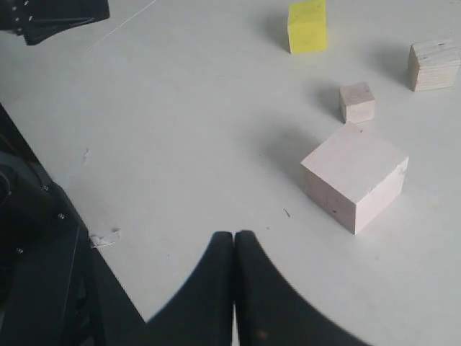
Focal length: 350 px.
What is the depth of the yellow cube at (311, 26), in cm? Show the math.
Physical span ≈ 6.1 cm
Endpoints: (288, 27), (325, 26)
Apparent span = √((325 − 288)² + (27 − 26)²) = 37 px
Depth = focal length × physical span ÷ apparent span = 350 × 6.1 ÷ 37 = 57.7 cm
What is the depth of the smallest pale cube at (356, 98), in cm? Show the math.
Physical span ≈ 5.3 cm
Endpoints: (353, 85), (362, 121)
Apparent span = √((362 − 353)² + (121 − 85)²) = 37 px
Depth = focal length × physical span ÷ apparent span = 350 × 5.3 ÷ 37 = 50.1 cm
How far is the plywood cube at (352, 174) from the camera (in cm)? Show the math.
Physical span ≈ 10.6 cm
Endpoints: (321, 206), (385, 142)
Apparent span = √((385 − 321)² + (206 − 142)²) = 91 px
Depth = focal length × physical span ÷ apparent span = 350 × 10.6 ÷ 91 = 40.8 cm
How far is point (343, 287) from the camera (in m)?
0.39
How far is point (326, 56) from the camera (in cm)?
61.0
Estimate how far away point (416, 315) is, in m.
0.36
